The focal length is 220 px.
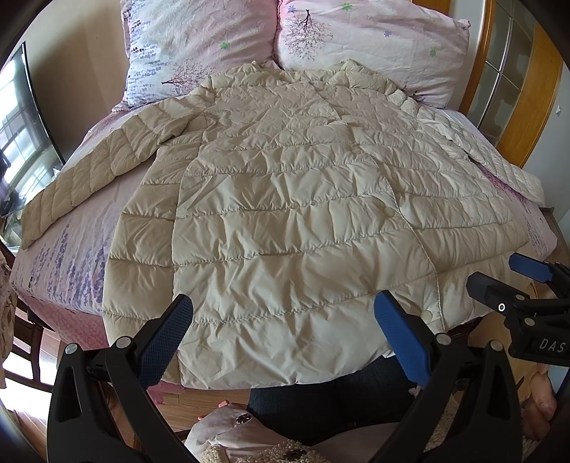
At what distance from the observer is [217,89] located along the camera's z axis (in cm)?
37.2

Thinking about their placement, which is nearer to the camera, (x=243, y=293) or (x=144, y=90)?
(x=243, y=293)

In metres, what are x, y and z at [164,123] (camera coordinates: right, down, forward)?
(-0.190, -0.172, 0.280)

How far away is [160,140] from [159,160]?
0.048 meters

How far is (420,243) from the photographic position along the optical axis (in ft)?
0.537

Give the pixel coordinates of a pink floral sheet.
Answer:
(71, 256)

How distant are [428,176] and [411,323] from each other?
8.72 inches

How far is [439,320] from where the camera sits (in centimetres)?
13.5

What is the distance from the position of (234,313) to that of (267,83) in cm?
45.2

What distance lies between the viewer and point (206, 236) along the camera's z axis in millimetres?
173

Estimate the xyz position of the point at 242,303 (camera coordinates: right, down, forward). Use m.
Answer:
(-0.029, 0.049, 0.143)

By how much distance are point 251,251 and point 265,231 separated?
0.80 inches

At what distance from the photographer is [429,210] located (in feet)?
0.621

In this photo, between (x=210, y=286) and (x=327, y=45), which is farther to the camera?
(x=327, y=45)

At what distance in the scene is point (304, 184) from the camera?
203 mm

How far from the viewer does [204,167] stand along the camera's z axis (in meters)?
0.218

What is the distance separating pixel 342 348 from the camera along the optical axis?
4.94 inches

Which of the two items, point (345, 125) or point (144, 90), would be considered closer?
point (345, 125)
